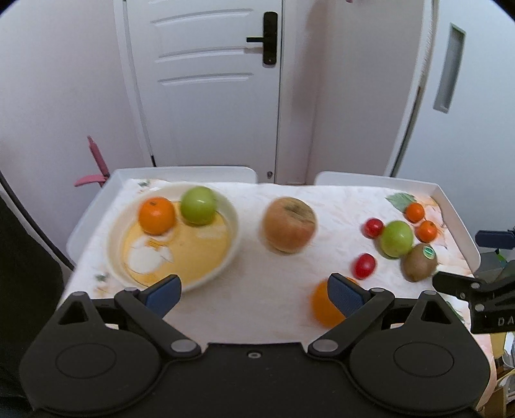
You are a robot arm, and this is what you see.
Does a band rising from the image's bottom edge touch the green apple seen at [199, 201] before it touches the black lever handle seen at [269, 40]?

Yes.

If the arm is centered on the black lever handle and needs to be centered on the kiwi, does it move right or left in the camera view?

Right.

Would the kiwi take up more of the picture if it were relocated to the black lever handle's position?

No.

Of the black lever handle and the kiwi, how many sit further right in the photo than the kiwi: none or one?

None.

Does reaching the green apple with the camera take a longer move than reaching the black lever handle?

No.

